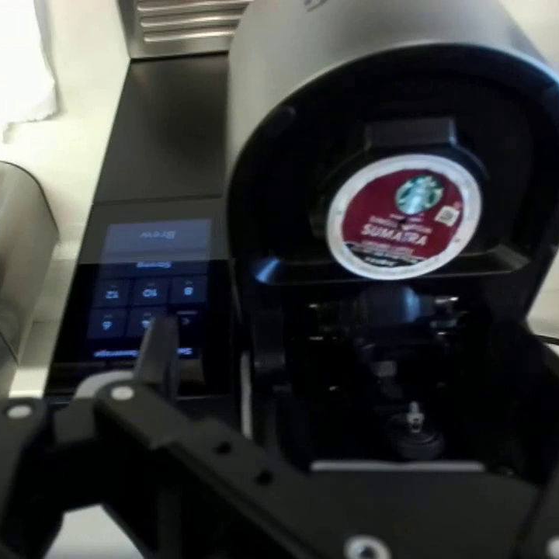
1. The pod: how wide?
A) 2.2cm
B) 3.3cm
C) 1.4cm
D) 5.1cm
D
